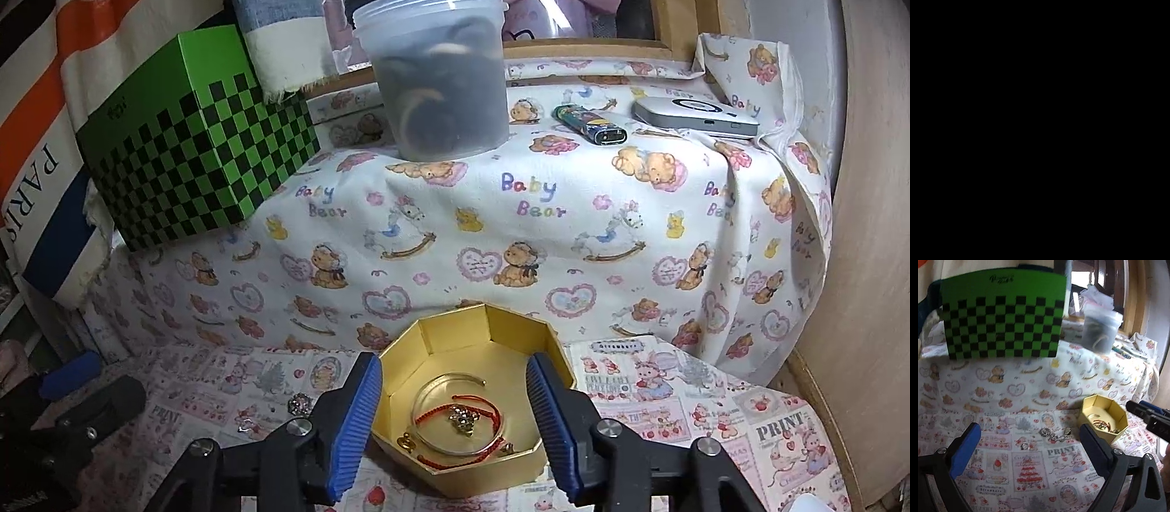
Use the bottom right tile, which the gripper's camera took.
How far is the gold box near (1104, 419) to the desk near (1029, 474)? 22.0 cm.
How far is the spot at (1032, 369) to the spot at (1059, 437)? 14.2 cm.
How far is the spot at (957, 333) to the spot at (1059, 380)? 19.8 cm.
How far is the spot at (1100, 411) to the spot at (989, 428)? 27.1 cm.
